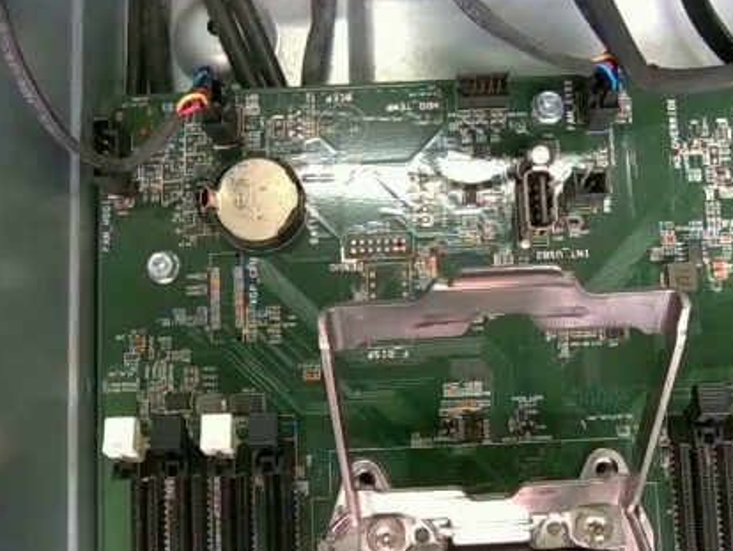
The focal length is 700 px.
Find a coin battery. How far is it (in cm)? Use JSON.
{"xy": [259, 199], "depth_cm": 16.3}
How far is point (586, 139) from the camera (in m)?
0.171
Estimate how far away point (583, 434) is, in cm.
16.4
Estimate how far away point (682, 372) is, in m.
0.165
